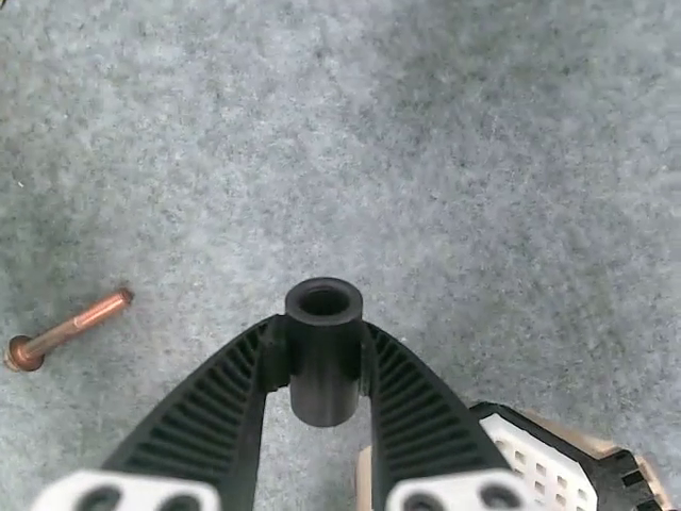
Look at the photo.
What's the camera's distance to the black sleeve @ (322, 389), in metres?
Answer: 0.123
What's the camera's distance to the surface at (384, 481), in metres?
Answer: 0.081
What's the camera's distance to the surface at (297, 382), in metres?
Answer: 0.125
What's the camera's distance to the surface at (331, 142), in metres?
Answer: 0.227
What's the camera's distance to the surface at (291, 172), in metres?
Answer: 0.232
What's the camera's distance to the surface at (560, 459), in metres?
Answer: 0.223
